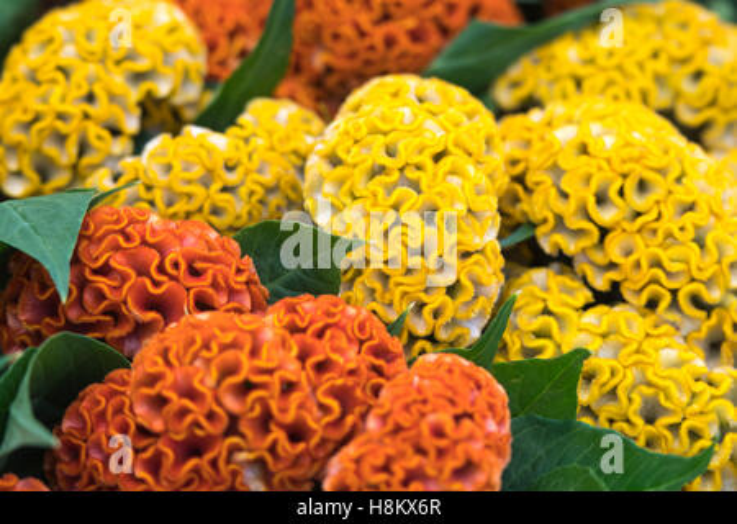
> the yellow flower cluster at (413, 207), width
2.4 in.
> How long is the flower bunch at (233, 400)?
3.8 in.
> Longest side of the yellow flower cluster at (413, 207) — how long?
3.4 in.
> Depth-wise, the yellow flower cluster at (413, 207) or the flower bunch at (233, 400): which comes first?
The flower bunch.
